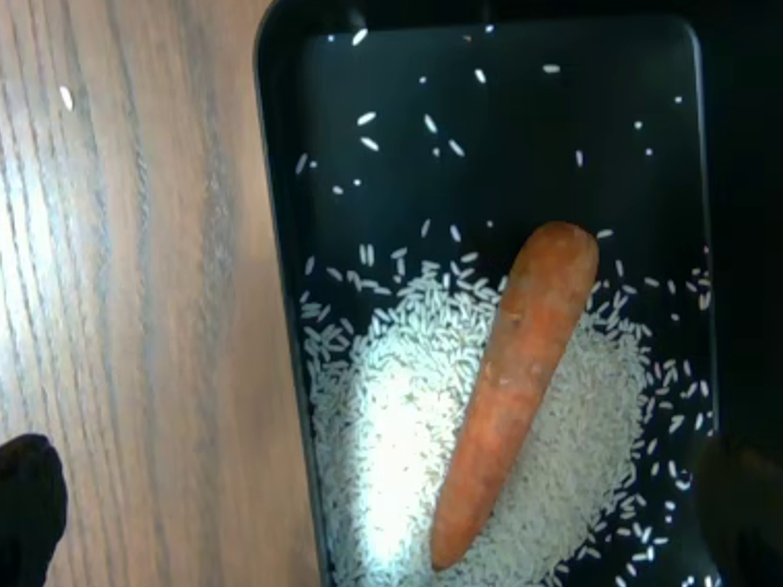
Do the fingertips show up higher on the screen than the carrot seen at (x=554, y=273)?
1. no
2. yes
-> 1
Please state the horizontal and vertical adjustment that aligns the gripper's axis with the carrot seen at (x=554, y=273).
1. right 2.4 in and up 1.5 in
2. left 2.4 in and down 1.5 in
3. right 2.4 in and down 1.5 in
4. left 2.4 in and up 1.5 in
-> 3
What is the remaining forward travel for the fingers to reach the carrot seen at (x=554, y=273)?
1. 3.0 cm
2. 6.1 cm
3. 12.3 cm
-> 3
